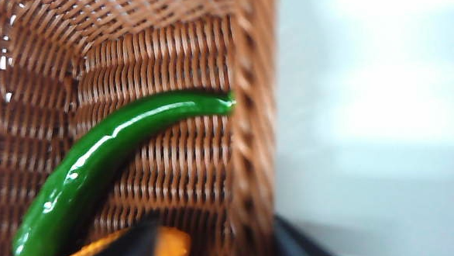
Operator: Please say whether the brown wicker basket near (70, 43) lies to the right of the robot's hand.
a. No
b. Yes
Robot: a
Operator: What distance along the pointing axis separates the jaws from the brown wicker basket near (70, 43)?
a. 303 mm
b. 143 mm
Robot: b
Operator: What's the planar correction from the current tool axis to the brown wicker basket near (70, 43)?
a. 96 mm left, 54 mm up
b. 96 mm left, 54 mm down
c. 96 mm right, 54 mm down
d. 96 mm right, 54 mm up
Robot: a
